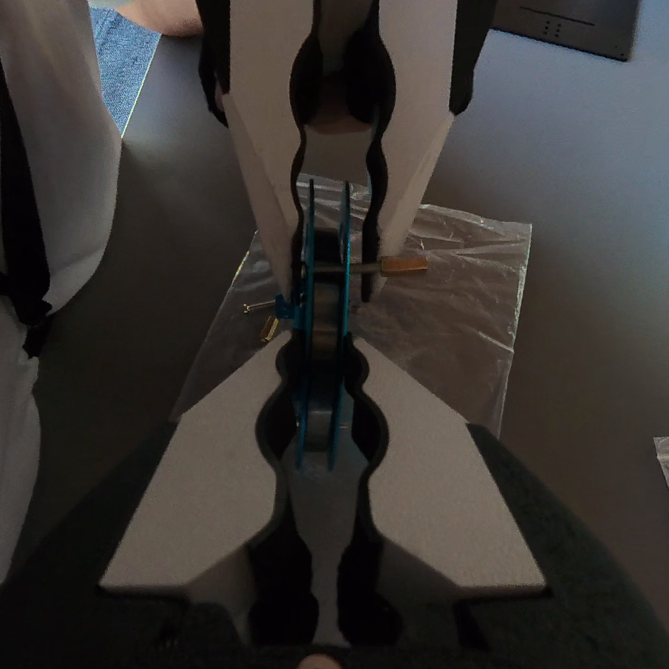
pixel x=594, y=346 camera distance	10.4 inches.
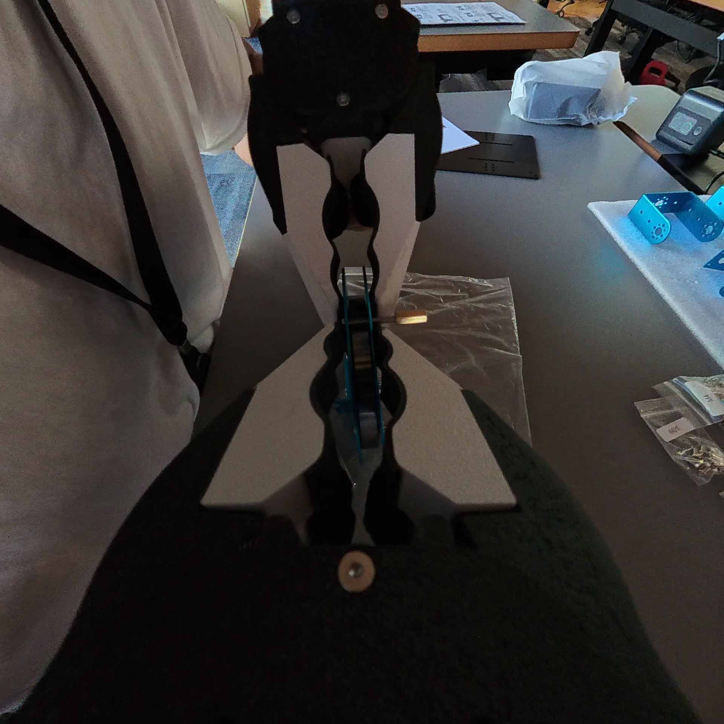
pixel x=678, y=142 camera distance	17.8 inches.
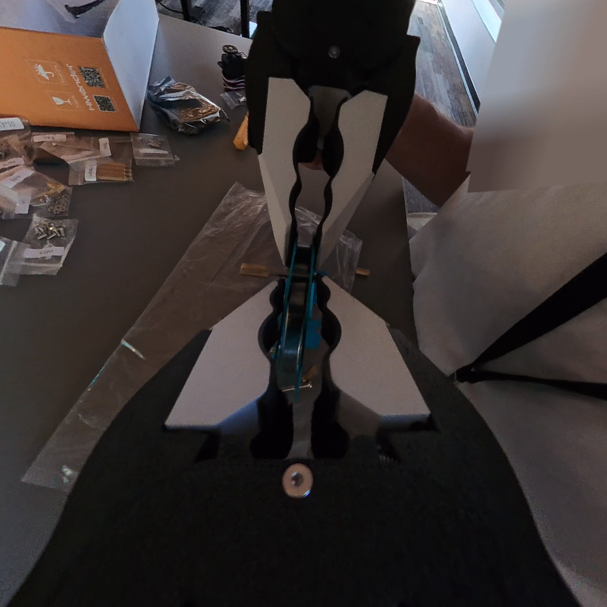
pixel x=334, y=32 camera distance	5.2 inches.
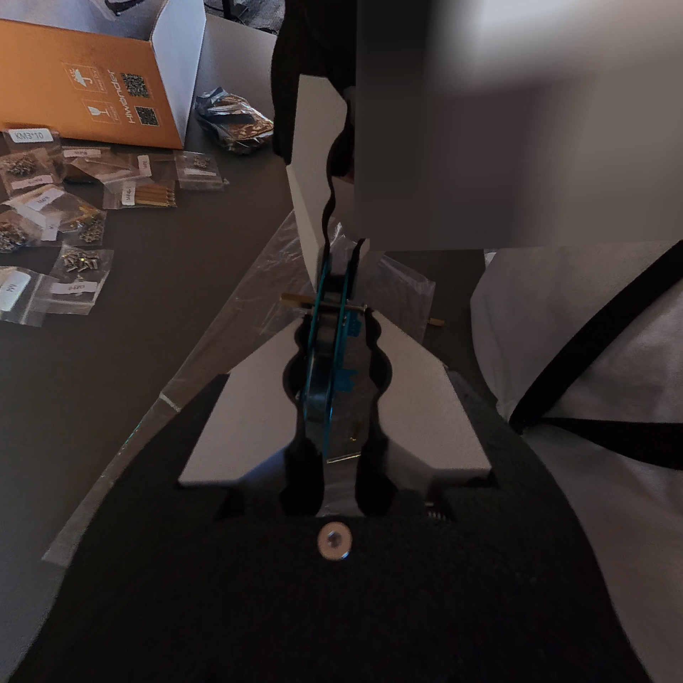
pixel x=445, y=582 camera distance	1.8 inches.
